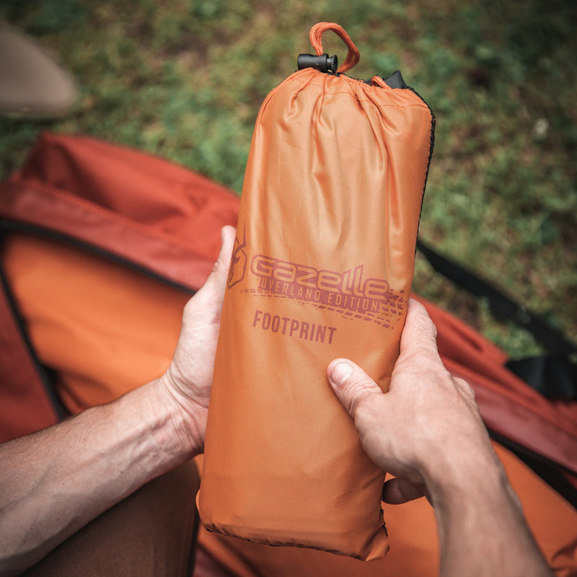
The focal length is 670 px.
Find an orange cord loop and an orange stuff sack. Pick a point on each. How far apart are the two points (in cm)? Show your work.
Orange cord loop: pixel (342, 36), depth ≈ 50.6 cm
Orange stuff sack: pixel (313, 308), depth ≈ 46.7 cm
Gap in the image plane ≈ 20.6 cm
Depth gap = 50.6 - 46.7 = 3.9 cm
Distance = sqrt(gap in the image plane^2 + depth gap^2) = sqrt(20.6^2 + 3.9^2) = 21.0 cm
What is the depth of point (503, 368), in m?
0.627
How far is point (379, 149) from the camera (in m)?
0.472
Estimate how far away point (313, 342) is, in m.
0.465
